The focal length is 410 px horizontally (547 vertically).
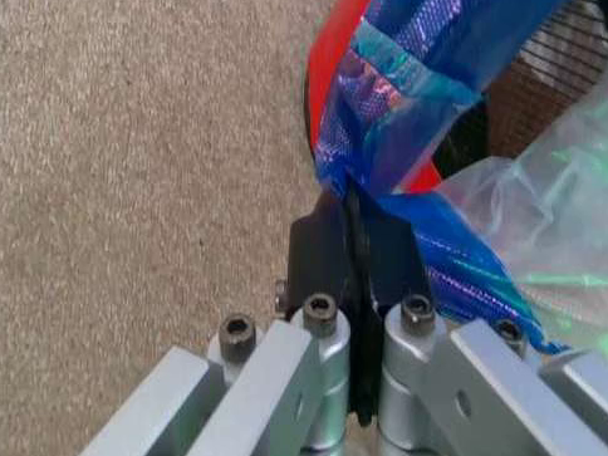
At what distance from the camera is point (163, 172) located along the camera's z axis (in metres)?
0.297

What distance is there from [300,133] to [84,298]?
0.184 meters

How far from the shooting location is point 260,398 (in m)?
0.068

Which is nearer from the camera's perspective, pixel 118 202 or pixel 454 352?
pixel 454 352

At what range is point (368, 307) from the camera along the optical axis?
9.7 cm

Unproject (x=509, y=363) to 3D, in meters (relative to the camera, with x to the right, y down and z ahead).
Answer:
(0.036, 0.018, 0.071)

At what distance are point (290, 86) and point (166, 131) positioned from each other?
104 millimetres

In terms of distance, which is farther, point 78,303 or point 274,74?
point 274,74

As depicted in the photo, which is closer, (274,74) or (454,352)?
(454,352)

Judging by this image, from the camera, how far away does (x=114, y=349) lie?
0.912ft

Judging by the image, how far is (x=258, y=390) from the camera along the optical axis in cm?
7.0

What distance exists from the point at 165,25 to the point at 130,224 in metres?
0.115

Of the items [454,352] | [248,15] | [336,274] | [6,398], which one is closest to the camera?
[454,352]

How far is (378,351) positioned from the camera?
95mm

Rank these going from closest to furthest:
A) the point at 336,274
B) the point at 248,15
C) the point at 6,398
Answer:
the point at 336,274
the point at 6,398
the point at 248,15

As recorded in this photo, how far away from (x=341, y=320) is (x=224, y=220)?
0.757 ft

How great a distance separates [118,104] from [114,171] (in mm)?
36

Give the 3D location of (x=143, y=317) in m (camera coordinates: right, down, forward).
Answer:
(-0.111, 0.046, 0.286)

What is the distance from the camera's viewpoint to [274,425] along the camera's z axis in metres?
0.068

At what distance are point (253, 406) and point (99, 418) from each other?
0.251 metres

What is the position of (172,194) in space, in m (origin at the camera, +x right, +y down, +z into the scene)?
(-0.096, -0.019, 0.298)

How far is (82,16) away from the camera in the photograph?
0.283 metres

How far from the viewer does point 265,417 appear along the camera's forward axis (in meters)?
0.065
